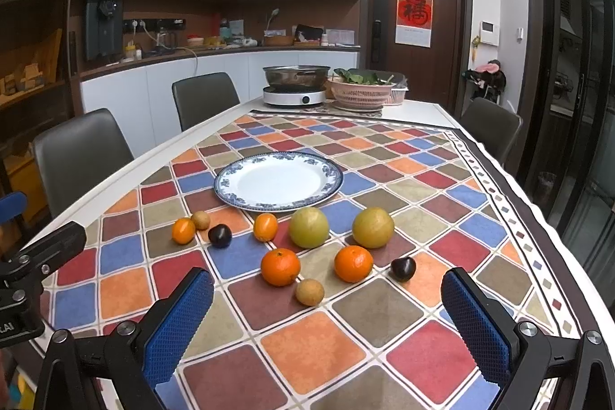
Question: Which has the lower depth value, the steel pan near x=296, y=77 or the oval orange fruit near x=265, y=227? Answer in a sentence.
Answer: From the camera's viewpoint, the closer of the steel pan near x=296, y=77 and the oval orange fruit near x=265, y=227 is the oval orange fruit.

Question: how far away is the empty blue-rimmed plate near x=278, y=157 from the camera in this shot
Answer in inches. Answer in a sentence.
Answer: Seen from the camera, the empty blue-rimmed plate near x=278, y=157 lies at a depth of 21.5 in.

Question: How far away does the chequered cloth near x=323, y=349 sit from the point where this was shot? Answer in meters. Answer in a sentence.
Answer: Looking through the camera, the chequered cloth near x=323, y=349 is about 0.208 m away.

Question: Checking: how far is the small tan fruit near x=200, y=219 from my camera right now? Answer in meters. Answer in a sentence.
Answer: The distance between the lens and the small tan fruit near x=200, y=219 is 0.338 m.

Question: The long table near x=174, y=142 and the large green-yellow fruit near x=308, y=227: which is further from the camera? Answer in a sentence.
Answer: Of the two, the long table near x=174, y=142 and the large green-yellow fruit near x=308, y=227, the farther is the long table.

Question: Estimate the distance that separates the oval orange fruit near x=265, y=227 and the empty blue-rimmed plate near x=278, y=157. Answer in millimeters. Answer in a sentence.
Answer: The distance of the oval orange fruit near x=265, y=227 from the empty blue-rimmed plate near x=278, y=157 is about 248 mm.

